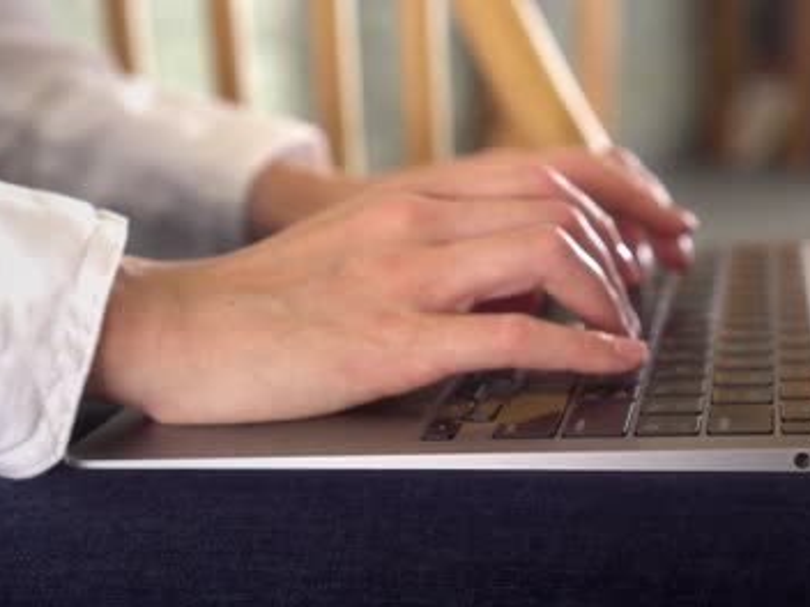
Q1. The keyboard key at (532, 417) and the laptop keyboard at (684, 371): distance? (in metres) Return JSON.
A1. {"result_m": 0.061}

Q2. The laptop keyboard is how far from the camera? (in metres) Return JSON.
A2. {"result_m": 0.544}

